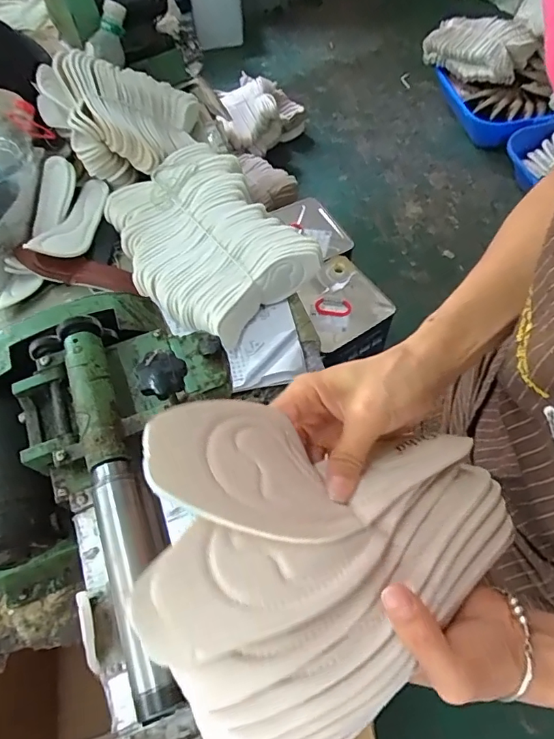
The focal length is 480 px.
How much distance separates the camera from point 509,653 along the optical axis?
0.253 m

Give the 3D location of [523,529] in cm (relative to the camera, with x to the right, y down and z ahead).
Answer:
(18.9, 12.3, 37.0)

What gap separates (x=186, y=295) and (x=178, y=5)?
7.495 ft

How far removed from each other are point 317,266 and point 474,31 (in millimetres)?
1747

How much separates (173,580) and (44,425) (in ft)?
0.974

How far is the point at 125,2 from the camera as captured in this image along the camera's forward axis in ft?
3.279

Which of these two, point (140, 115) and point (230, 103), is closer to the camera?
point (140, 115)

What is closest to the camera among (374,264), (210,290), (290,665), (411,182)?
(290,665)

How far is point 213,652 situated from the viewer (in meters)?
0.215

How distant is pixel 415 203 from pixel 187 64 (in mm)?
1055

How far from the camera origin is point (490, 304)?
326mm

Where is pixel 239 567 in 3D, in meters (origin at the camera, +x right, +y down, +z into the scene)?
(-0.018, 0.095, 0.231)

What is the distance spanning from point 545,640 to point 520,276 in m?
0.221

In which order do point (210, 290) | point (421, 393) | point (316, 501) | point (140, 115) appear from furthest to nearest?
1. point (140, 115)
2. point (210, 290)
3. point (421, 393)
4. point (316, 501)

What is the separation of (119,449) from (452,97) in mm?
2096

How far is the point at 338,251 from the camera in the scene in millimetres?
1365

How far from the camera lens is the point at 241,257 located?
0.756 m

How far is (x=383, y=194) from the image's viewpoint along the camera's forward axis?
192.1 cm

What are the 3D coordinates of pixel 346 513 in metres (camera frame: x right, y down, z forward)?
(0.039, 0.080, 0.269)

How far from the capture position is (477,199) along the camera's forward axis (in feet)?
6.132

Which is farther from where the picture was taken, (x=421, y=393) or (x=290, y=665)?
(x=421, y=393)

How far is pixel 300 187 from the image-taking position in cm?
187.8

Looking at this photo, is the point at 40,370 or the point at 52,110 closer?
the point at 40,370
